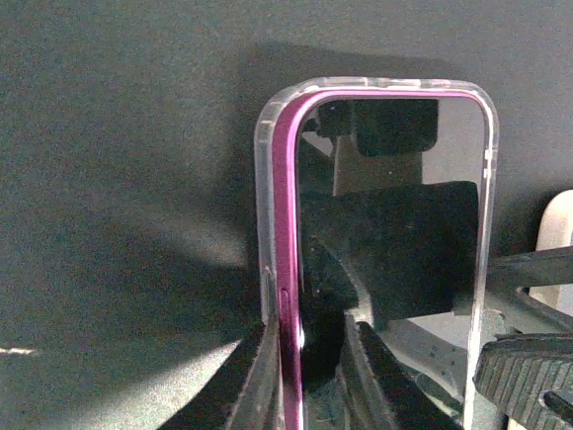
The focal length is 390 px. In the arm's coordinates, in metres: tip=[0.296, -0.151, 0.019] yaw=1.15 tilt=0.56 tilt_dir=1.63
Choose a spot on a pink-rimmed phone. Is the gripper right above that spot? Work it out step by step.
Pink-rimmed phone: at (284, 116)
Where the gripper would land: (311, 343)
Gap right in the picture ≈ -0.007 m
Gap up in the picture ≈ 0.055 m
Picture right, in the arm's axes = (cos(yaw), sin(yaw)) = (cos(1.15), sin(1.15)) = (0.408, 0.913)
Picture up, in the arm's axes = (-sin(yaw), cos(yaw)) = (-0.913, 0.408)
Move = gap right × picture right + gap up × picture up = -0.007 × (0.408, 0.913) + 0.055 × (-0.913, 0.408) = (-0.053, 0.016) m
New position = tip + move = (0.296, -0.151) + (-0.053, 0.016) = (0.243, -0.135) m
Distance to move = √((-0.053)² + 0.016²) = 0.055 m
Lined up (within 0.02 m)? 0.055 ≥ 0.02, so no
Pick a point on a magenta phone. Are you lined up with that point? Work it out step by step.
Magenta phone: at (354, 153)
Where the gripper would land: (311, 343)
Gap right in the picture ≈ 0.009 m
Gap up in the picture ≈ 0.047 m
Picture right, in the arm's axes = (cos(yaw), sin(yaw)) = (cos(1.15), sin(1.15)) = (0.408, 0.913)
Picture up, in the arm's axes = (-sin(yaw), cos(yaw)) = (-0.913, 0.408)
Move = gap right × picture right + gap up × picture up = 0.009 × (0.408, 0.913) + 0.047 × (-0.913, 0.408) = (-0.039, 0.027) m
New position = tip + move = (0.296, -0.151) + (-0.039, 0.027) = (0.257, -0.124) m
Distance to move = √((-0.039)² + 0.027²) = 0.047 m
Lined up (within 0.02 m)? 0.047 ≥ 0.02, so no
